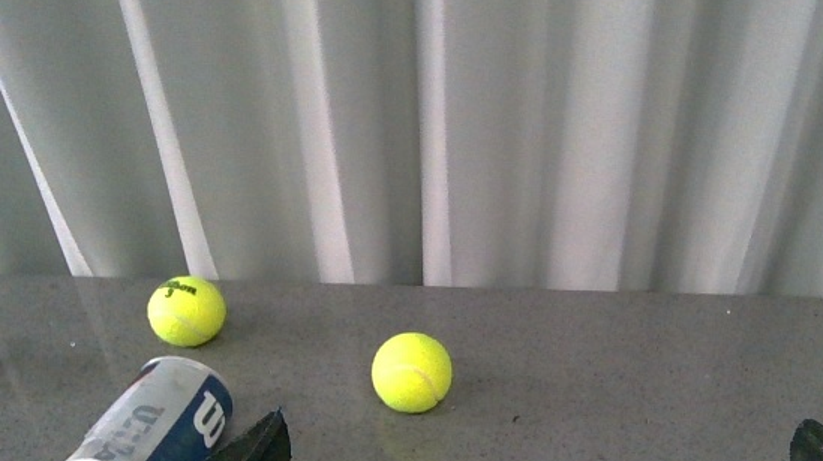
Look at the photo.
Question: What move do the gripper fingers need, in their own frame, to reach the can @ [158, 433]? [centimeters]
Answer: left 22.5 cm / down 20.8 cm / forward 22.2 cm

